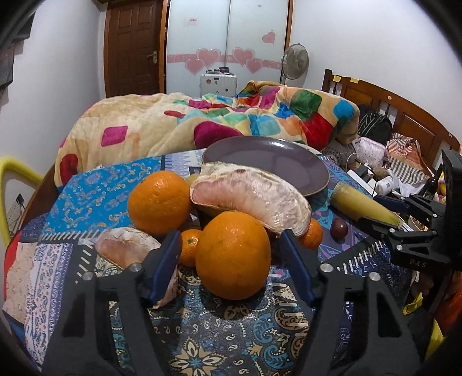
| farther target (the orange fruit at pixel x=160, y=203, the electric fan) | the electric fan |
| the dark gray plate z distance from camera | 28.9 centimetres |
